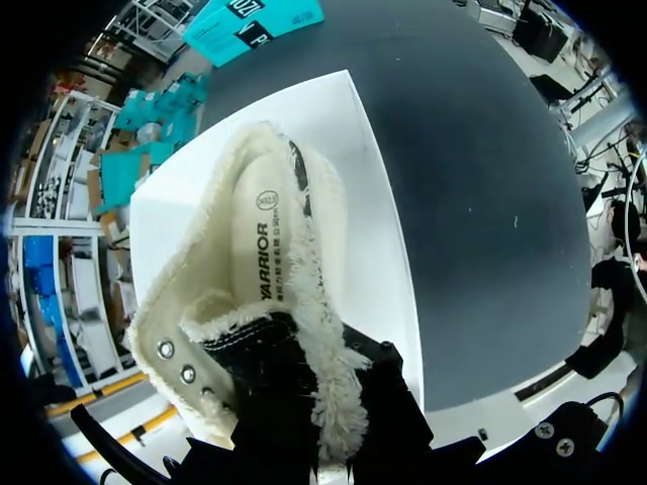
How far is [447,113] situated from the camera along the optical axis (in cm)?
22.3

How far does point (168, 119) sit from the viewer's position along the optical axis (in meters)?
1.150

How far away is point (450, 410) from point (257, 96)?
0.618m

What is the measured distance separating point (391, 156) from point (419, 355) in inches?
10.15

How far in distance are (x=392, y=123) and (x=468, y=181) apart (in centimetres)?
12.5

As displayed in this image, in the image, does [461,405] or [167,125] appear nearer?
[461,405]

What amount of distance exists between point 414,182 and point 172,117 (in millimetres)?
1958

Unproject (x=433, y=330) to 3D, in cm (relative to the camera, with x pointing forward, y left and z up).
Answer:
(23.1, -13.0, -10.3)

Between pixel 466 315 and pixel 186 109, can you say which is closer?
pixel 466 315

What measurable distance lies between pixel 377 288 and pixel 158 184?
0.961 ft

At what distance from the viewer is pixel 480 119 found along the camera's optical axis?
0.209m

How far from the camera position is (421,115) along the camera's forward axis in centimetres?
23.3

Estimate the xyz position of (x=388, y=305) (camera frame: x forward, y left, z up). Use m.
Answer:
(0.244, -0.071, -0.069)

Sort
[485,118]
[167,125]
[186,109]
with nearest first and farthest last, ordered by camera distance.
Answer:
[485,118] → [167,125] → [186,109]

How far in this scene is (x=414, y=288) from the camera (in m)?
0.238

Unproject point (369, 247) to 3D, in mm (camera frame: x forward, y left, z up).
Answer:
(248, -47, 2)

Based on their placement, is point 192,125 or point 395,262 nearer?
point 395,262

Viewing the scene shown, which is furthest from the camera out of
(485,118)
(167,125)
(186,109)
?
(186,109)

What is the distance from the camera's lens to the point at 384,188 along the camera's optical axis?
0.244m

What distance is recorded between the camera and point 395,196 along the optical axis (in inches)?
9.64

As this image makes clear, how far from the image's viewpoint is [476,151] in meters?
0.214

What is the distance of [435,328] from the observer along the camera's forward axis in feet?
0.756

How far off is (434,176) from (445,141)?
0.056 m
